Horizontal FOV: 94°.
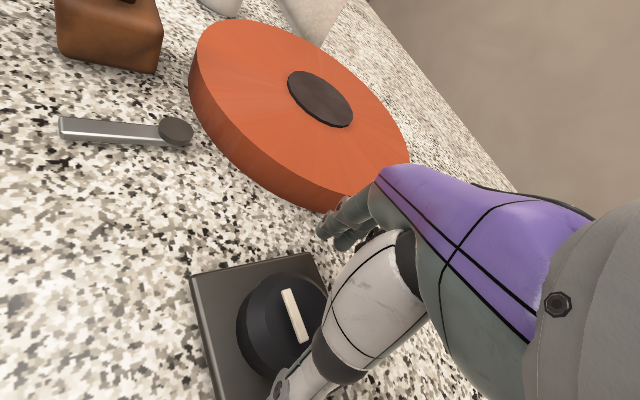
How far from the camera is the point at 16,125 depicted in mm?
192

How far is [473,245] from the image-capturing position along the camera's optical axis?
0.065 metres

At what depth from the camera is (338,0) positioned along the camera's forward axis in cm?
43.1

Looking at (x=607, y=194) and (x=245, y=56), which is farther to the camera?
(x=607, y=194)

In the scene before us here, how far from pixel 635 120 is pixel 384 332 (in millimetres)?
2015

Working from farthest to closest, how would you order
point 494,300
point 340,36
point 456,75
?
point 456,75
point 340,36
point 494,300

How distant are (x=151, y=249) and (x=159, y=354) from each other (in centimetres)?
6.3

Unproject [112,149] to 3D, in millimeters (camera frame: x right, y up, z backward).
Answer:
(-150, 37, -218)

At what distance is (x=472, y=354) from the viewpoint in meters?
0.061

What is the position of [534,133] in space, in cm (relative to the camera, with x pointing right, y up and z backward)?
(122.1, 37.8, -171.3)

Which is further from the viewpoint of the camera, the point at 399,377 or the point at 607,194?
the point at 607,194

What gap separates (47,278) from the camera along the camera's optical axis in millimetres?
158

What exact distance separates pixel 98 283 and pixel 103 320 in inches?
0.83

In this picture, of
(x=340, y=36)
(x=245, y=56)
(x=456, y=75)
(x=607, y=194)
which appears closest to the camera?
(x=245, y=56)

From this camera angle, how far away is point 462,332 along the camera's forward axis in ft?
0.206

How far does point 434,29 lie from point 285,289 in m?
2.468

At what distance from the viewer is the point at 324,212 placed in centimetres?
29.8

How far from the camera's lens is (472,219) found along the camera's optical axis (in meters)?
0.070

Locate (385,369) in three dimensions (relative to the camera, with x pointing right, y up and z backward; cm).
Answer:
(5.1, -13.3, -23.6)

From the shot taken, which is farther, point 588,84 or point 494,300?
point 588,84

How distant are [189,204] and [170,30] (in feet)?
0.759

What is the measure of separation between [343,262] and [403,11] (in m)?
2.601

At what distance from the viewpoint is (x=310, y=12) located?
0.473 metres
